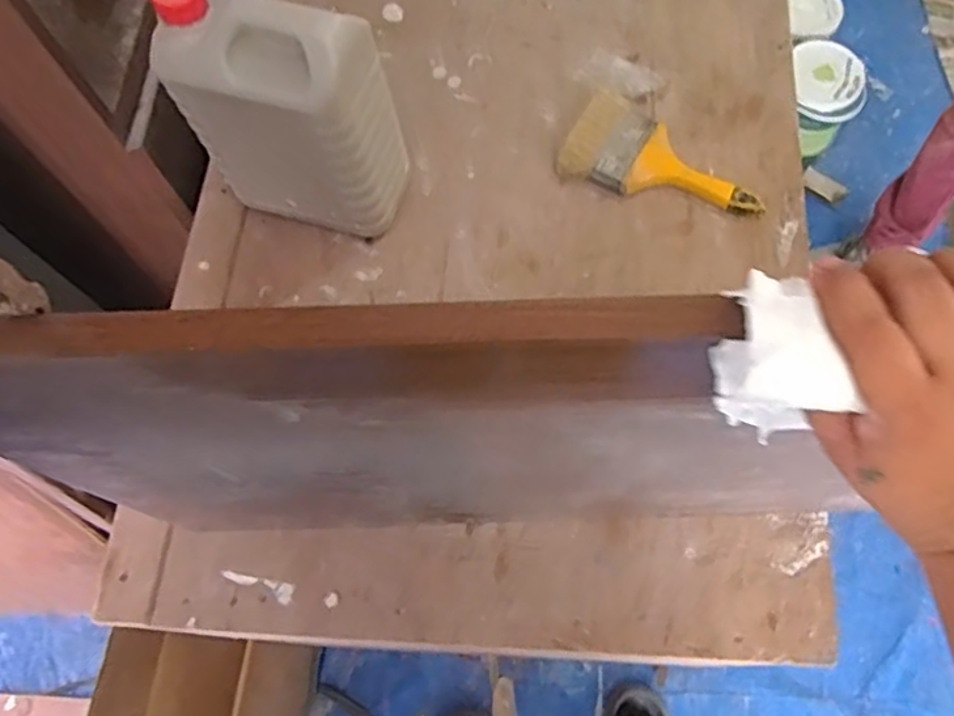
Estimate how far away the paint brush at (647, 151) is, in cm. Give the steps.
Edges: (578, 117), (756, 215)
Actual size across the view ≈ 22.3 cm
Size in pixels = sqrt((756 - 578)^2 + (215 - 117)^2) = 203 px
Focal length ≈ 730 px
Distance from the camera = focal length * actual size / size in pixels = 730 * 22.3 / 203 = 80.2 cm
